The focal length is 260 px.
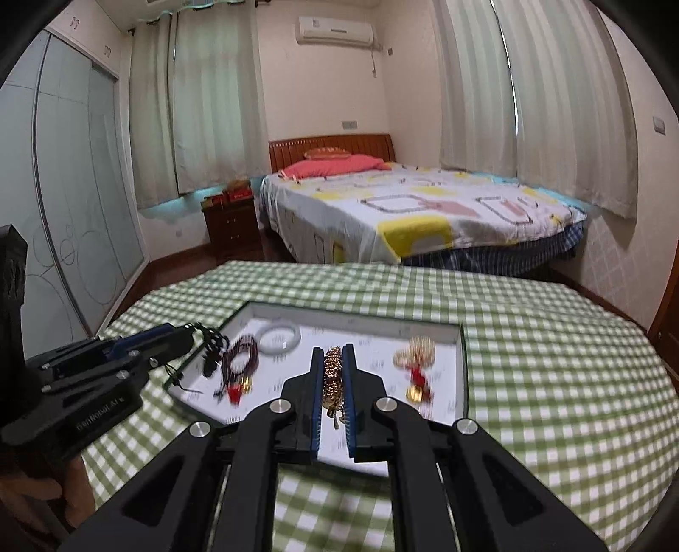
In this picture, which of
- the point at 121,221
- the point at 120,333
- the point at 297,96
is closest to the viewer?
the point at 120,333

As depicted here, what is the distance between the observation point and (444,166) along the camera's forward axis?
1.89 m

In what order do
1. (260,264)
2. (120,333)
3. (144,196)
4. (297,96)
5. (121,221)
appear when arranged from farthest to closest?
1. (297,96)
2. (144,196)
3. (121,221)
4. (260,264)
5. (120,333)

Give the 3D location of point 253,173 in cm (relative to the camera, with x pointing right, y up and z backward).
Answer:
(-72.4, 109.3, -216.3)

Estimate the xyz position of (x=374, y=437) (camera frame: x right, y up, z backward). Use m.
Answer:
(0.013, -0.043, -0.067)

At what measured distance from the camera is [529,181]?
46.94 inches

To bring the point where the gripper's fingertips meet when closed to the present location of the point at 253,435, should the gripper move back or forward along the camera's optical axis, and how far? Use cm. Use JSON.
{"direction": "back", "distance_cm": 6.6}

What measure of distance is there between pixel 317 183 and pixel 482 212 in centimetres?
107.1

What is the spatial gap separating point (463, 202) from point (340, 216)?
473 mm

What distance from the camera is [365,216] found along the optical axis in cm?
65.7

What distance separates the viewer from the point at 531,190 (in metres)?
1.13

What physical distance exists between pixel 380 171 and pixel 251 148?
1181 millimetres

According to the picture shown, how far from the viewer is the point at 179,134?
5.569 ft

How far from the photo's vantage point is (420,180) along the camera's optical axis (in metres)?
1.32

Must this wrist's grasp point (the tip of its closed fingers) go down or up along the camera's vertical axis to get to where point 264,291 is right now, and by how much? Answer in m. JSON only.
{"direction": "up", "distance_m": 0.036}

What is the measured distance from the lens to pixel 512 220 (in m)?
0.77

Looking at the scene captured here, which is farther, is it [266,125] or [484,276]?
[266,125]

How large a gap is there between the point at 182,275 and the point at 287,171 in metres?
1.27

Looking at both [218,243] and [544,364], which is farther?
[218,243]

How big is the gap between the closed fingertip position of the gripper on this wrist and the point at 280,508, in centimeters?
16.2

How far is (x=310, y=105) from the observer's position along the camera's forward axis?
213.8 centimetres

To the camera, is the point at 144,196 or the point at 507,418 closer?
the point at 507,418

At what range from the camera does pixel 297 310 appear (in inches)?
15.23

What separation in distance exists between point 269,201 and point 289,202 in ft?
2.22

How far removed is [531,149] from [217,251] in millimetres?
2525

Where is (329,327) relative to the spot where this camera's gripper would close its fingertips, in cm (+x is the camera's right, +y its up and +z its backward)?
(-0.4, -1.6, -24.8)

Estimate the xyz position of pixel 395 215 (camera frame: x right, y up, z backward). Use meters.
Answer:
(0.170, 0.199, -0.652)
